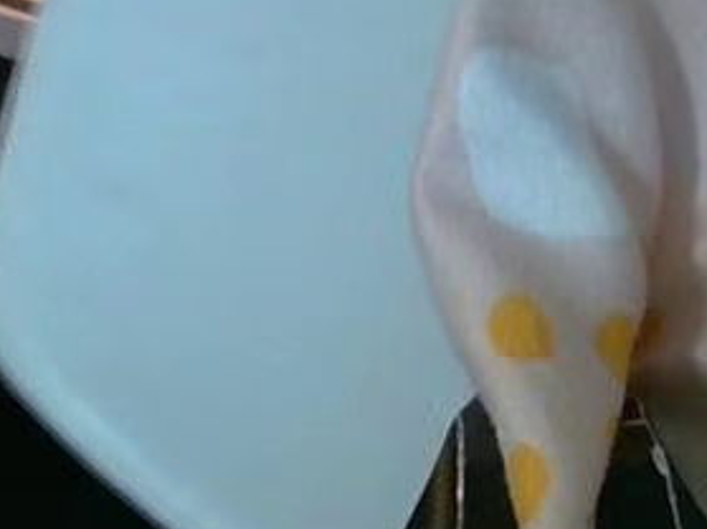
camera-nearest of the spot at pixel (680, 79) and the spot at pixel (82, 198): The spot at pixel (680, 79).
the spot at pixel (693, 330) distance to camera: 10.0 cm.
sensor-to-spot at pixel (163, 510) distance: 30.4 cm.
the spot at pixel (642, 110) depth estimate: 9.9 cm.
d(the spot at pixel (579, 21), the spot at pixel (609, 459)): 4.5 cm.
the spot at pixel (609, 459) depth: 7.8 cm.
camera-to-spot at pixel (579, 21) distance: 10.0 cm.
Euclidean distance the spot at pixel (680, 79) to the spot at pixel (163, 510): 23.8 cm.
